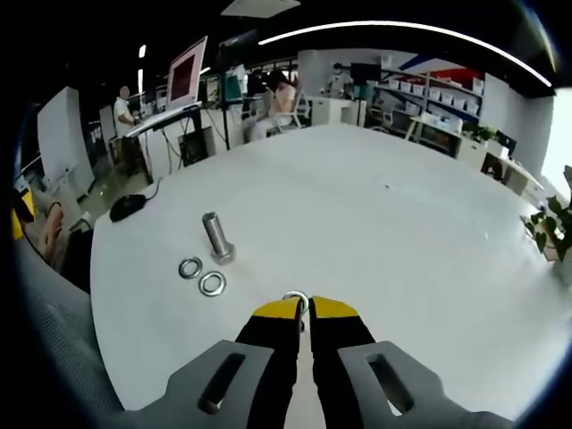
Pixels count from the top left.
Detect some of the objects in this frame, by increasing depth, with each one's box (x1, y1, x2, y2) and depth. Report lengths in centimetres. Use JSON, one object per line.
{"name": "silver metal bolt", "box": [202, 212, 236, 266], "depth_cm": 21.9}
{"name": "computer monitor", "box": [167, 37, 207, 110], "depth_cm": 44.9}
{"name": "white office chair", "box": [275, 87, 307, 133], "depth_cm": 211.2}
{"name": "white plastic bin", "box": [429, 88, 442, 101], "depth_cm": 313.4}
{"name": "white plastic bin", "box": [412, 84, 424, 97], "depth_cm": 341.3}

